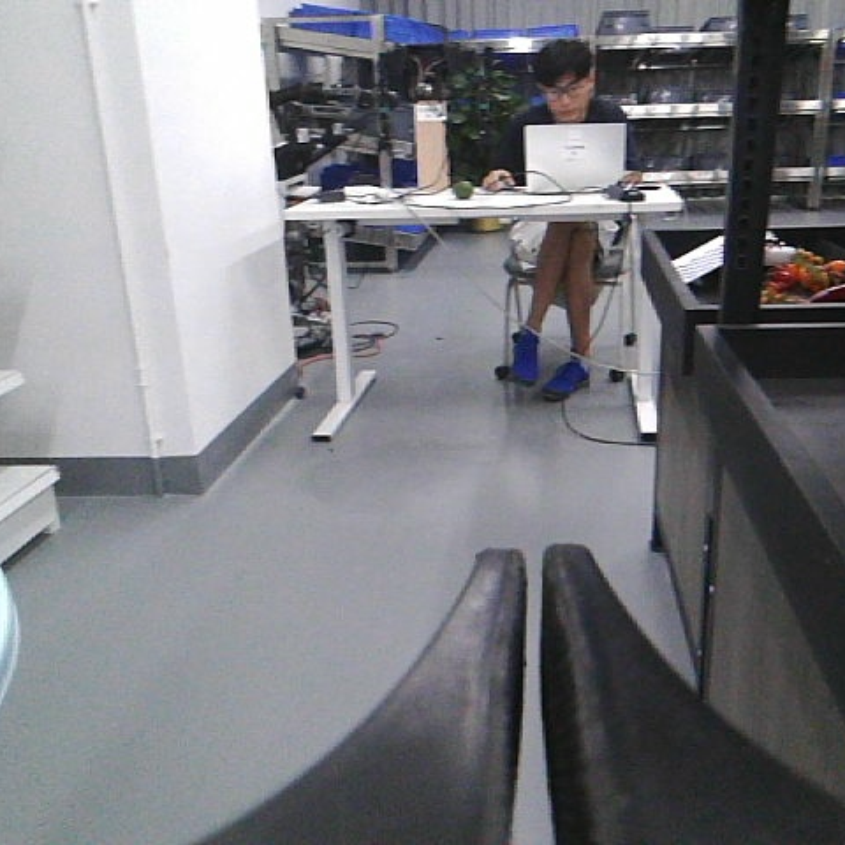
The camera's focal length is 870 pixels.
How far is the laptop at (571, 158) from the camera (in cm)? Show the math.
True span ≈ 32.6 cm
Edge pixels: (525, 158), (625, 158)
Span in pixels = 625 − 525 = 100 px
Distance = focal length × true span / span in pixels = 870 × 32.6 / 100 = 283.6 cm
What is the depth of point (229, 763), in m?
1.48
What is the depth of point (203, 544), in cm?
220.8
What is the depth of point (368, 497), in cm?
246.0
